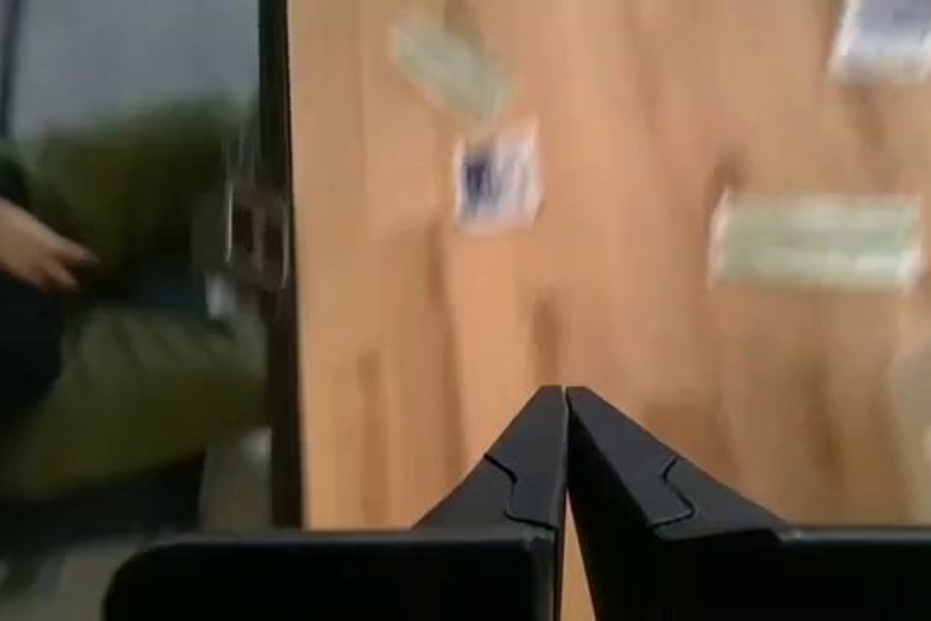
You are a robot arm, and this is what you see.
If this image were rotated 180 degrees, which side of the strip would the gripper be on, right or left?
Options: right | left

right

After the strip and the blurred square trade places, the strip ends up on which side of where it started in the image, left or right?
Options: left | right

left

